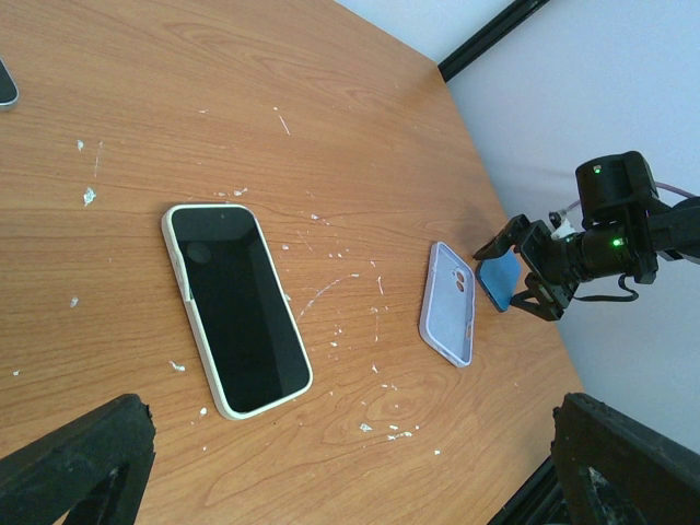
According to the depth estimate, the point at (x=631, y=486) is 7 centimetres from the camera.
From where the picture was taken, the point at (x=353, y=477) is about 32 centimetres away.
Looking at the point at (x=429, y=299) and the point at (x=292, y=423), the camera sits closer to the point at (x=292, y=423).
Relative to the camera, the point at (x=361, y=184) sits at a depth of 49 centimetres.
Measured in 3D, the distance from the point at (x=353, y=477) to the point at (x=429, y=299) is 22 centimetres.
